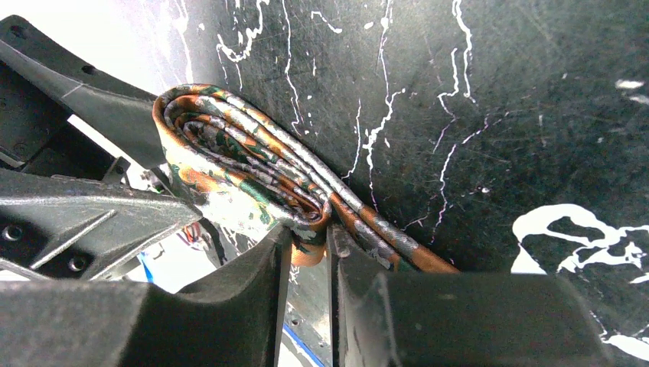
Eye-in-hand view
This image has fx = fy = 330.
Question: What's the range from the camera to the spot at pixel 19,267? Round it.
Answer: About 15 cm

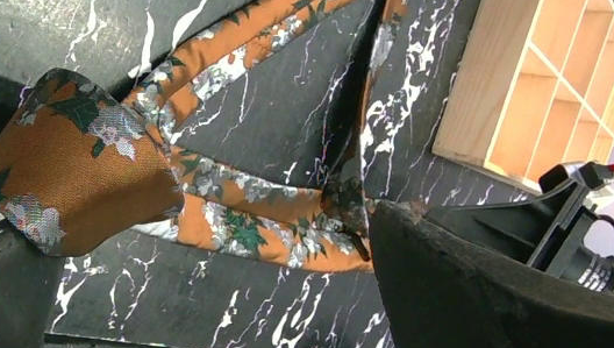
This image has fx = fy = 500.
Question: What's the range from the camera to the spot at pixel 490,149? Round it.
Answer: About 47 cm

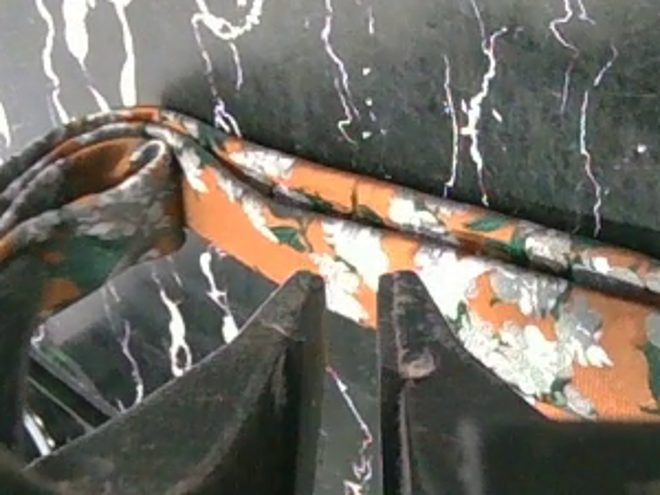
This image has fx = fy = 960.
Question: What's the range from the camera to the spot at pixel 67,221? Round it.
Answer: About 26 cm

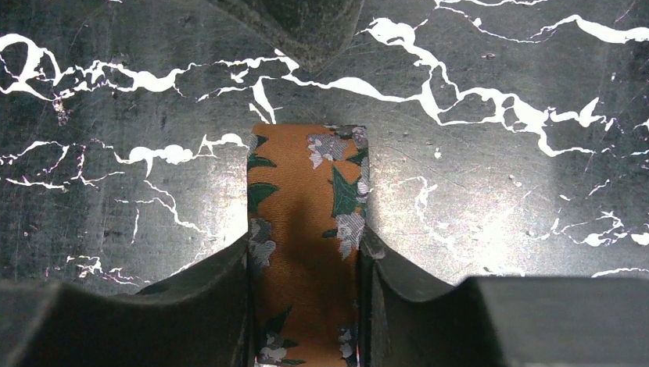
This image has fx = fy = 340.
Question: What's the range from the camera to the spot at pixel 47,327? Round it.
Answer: About 3 cm

